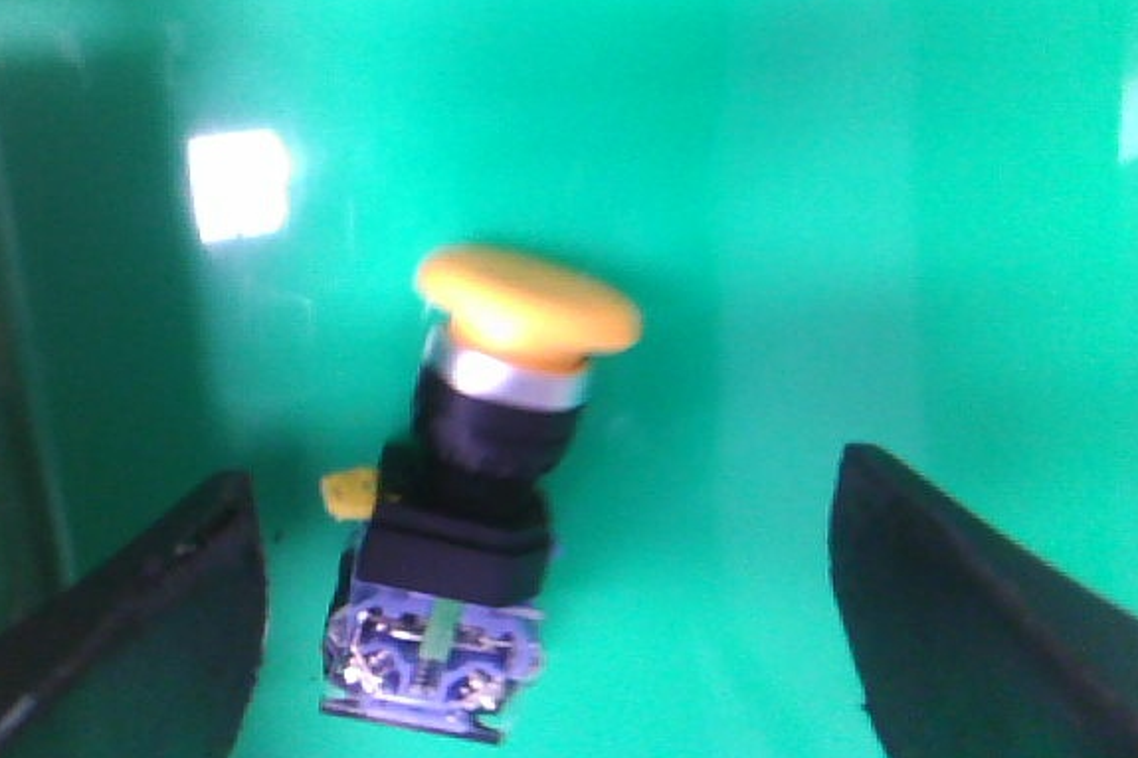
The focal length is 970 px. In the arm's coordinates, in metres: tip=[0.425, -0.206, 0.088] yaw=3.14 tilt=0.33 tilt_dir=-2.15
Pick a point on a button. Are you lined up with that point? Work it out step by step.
Button: at (487, 472)
Going straight down, the gripper lands at: (517, 452)
Offset right in the picture ~ -0.005 m
Offset up in the picture ~ -0.003 m
Picture right, in the arm's axes = (cos(yaw), sin(yaw)) = (cos(3.14), sin(3.14)) = (-1.000, 0.002)
Picture up, in the arm's axes = (-sin(yaw), cos(yaw)) = (-0.002, -1.000)
Move = offset right * picture right + offset up * picture up = -0.005 * (-1.000, 0.002) + (-0.003) * (-0.002, -1.000) = (0.005, 0.003) m
Goal = tip + move = (0.425, -0.206) + (0.005, 0.003) = (0.430, -0.203) m
Distance to move = sqrt(0.005**2 + 0.003**2) = 0.006 m
Lined up (within 0.02 m)? 0.006 < 0.02, so yes
